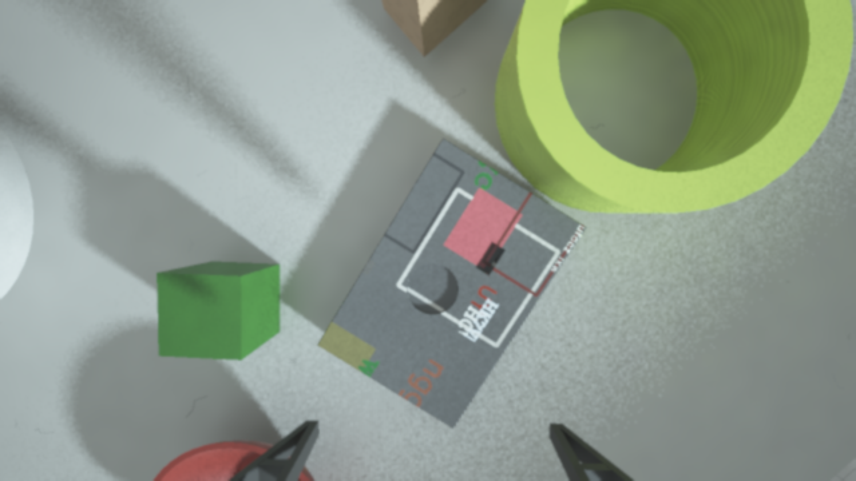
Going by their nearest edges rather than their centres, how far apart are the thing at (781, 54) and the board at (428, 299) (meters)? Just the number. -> 0.005
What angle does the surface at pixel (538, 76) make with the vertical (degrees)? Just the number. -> 90
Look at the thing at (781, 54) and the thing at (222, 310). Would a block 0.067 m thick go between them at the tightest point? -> yes
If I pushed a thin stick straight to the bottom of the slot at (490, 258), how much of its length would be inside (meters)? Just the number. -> 0.009
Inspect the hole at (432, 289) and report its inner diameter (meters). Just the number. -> 0.022
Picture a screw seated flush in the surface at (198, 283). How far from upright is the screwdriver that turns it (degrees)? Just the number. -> 0
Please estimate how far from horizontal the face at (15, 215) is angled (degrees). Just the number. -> 71
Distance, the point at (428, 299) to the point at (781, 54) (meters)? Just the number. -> 0.151
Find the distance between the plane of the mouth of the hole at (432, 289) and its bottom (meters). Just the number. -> 0.003
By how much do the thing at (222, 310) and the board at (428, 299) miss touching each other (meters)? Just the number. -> 0.023
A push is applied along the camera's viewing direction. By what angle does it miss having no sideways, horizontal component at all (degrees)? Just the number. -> 5
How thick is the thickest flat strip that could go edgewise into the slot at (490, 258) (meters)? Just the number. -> 0.007
